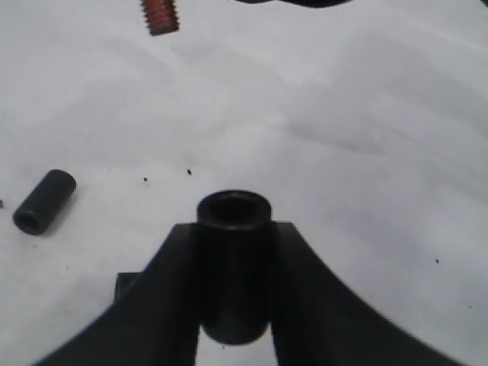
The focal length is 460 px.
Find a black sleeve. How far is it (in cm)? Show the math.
Position in the image: (234, 275)
Opposite edges: (234, 190), (234, 344)
Size in pixels = 344 - 190 = 154 px
Real size ≈ 3.7 cm
Distance = focal length · real size / size in pixels = 460 · 3.7 / 154 = 11.1 cm
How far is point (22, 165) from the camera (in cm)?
26.5
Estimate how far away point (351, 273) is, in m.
0.267
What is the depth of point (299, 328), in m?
0.076
